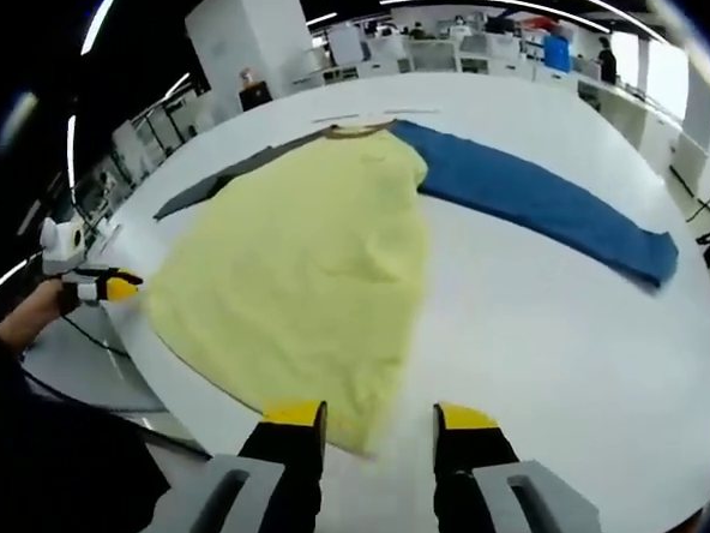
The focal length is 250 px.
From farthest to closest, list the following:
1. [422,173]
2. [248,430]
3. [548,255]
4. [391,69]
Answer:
[391,69] > [422,173] > [548,255] > [248,430]

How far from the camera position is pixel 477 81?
58.7 cm

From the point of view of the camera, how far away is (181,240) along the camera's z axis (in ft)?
1.092

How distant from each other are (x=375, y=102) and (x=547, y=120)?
0.386m

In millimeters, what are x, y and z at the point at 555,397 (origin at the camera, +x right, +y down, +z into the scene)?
(112, 72, 95)

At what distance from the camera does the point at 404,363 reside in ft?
0.453

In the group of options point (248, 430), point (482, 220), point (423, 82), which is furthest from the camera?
point (423, 82)

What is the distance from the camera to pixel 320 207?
0.262 meters

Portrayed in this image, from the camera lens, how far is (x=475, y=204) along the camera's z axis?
21.0cm

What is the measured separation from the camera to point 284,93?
2.305 metres

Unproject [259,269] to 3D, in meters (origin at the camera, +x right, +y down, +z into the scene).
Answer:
(-0.089, 0.002, 0.226)

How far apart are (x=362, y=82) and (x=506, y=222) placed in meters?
0.934

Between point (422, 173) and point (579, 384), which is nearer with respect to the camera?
point (579, 384)

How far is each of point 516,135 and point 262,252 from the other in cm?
38.5

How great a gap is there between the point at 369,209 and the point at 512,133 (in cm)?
27.5

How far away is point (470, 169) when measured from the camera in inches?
9.69

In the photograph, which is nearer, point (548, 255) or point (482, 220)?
point (548, 255)

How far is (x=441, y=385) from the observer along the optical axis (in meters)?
0.124

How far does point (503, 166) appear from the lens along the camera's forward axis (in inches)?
9.50

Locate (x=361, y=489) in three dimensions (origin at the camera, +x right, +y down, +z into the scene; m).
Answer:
(0.001, 0.116, 0.096)

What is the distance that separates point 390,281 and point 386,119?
371mm

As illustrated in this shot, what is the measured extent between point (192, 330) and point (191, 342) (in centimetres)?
1.3

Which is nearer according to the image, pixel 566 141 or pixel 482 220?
pixel 482 220
